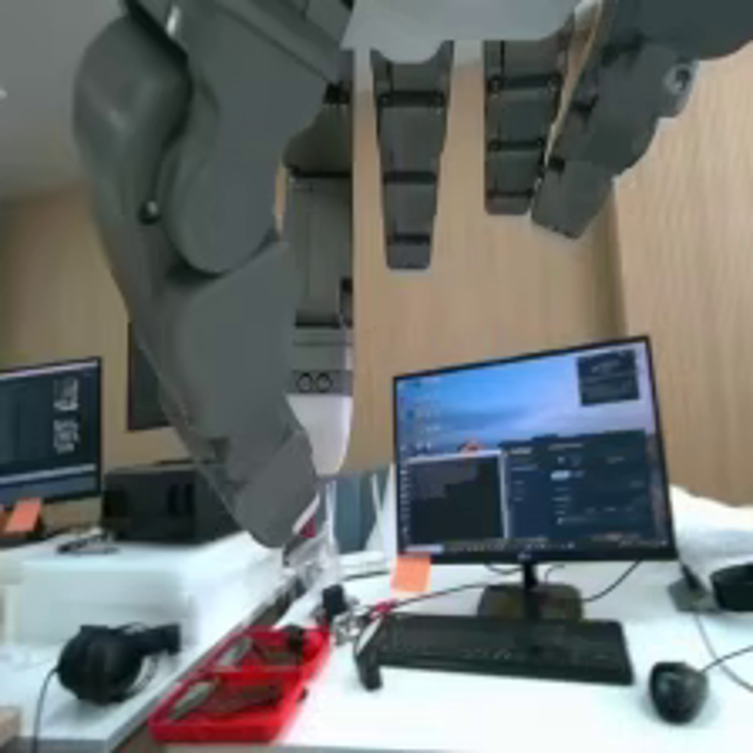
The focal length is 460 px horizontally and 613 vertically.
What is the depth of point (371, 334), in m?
2.809
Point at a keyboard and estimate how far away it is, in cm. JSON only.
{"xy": [576, 653], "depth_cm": 73.6}
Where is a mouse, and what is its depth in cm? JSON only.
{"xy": [677, 690], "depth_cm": 59.6}
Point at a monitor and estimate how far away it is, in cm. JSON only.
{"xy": [559, 455], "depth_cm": 93.5}
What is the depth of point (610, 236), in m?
2.446
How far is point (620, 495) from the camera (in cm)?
88.2
